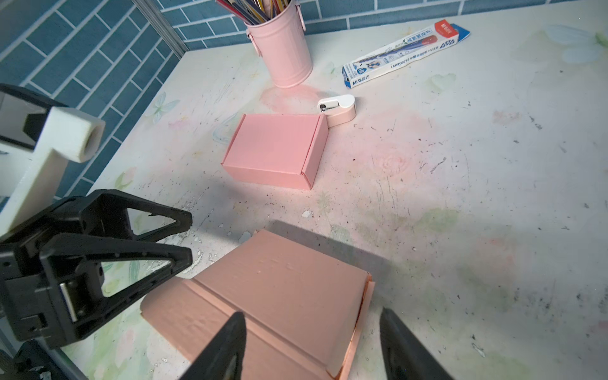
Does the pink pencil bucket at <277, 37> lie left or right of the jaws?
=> Left.
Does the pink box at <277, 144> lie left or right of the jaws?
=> Left.
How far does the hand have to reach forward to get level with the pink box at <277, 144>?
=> Roughly 27.0 cm.
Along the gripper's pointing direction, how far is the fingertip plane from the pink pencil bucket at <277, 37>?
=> Roughly 38.2 cm.
